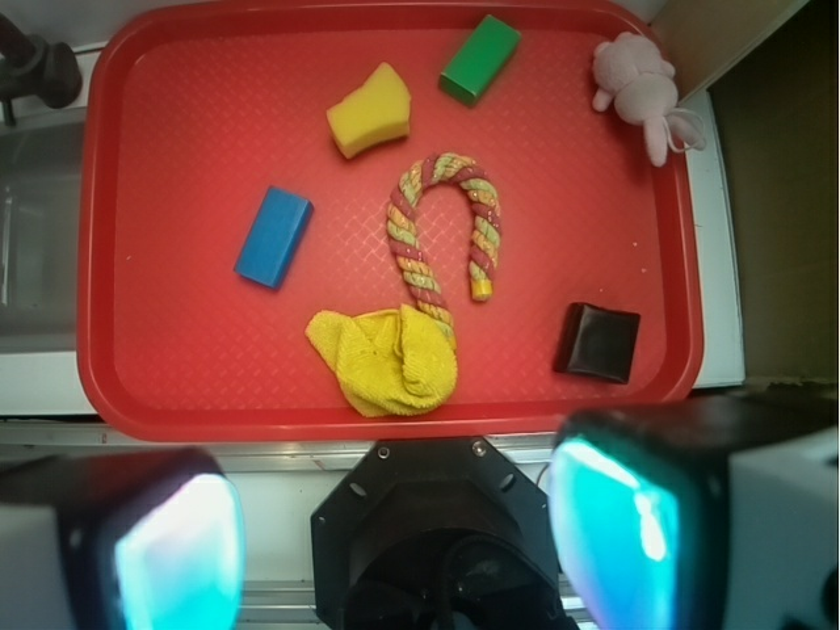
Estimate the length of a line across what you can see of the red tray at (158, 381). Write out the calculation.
Actual span ≈ 40.2 cm
Opposite edges: (82, 220), (691, 220)
Apparent span = 691 − 82 = 609 px
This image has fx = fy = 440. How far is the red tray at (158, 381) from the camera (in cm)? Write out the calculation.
Distance = focal length × actual span ÷ apparent span = 440 × 40.2 ÷ 609 = 29.0 cm
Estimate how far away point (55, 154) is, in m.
0.30
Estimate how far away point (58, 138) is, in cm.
29.7
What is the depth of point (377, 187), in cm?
28.7
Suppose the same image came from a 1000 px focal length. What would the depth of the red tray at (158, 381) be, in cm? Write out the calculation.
Distance = focal length × actual span ÷ apparent span = 1000 × 40.2 ÷ 609 = 66.0 cm
